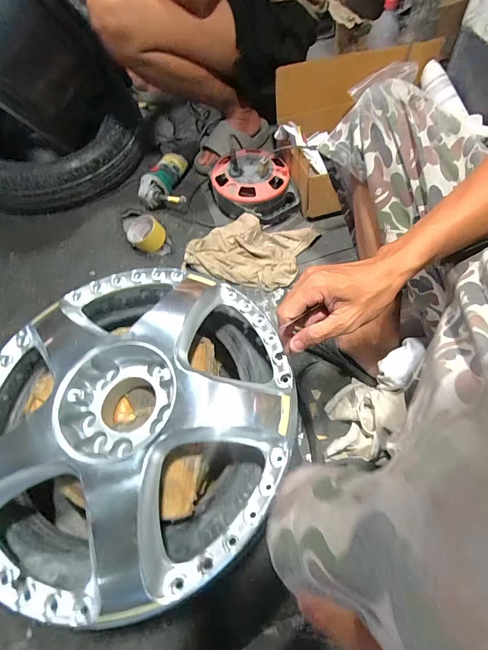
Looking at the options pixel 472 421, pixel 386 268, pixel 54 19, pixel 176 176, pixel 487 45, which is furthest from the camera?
pixel 176 176

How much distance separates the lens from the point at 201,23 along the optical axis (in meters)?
0.700

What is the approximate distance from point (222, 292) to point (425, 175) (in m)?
0.325

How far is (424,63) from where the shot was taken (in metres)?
0.807

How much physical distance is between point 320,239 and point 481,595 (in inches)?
32.26

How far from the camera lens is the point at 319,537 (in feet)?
0.570

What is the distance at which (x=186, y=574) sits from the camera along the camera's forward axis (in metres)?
0.392

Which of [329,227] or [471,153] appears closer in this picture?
[471,153]

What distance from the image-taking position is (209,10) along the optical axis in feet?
2.333

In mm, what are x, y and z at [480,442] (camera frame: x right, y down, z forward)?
(107, 52, 150)

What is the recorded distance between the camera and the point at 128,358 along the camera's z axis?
1.647 feet

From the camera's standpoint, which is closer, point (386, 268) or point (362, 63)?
point (386, 268)

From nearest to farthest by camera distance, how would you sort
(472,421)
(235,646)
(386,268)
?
(472,421) < (386,268) < (235,646)

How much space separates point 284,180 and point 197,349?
56.0 cm

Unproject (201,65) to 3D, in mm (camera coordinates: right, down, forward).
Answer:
(-94, -611, 780)

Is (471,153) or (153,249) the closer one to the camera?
(471,153)

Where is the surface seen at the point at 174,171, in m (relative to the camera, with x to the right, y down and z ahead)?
(-0.191, -0.445, 0.980)

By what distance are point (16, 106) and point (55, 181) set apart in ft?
0.602

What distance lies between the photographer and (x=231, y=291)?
54.6 centimetres

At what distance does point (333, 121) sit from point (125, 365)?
2.888 feet

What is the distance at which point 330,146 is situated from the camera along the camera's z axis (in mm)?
531

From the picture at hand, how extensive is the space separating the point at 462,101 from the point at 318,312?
828mm

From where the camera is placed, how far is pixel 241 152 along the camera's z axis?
0.925m
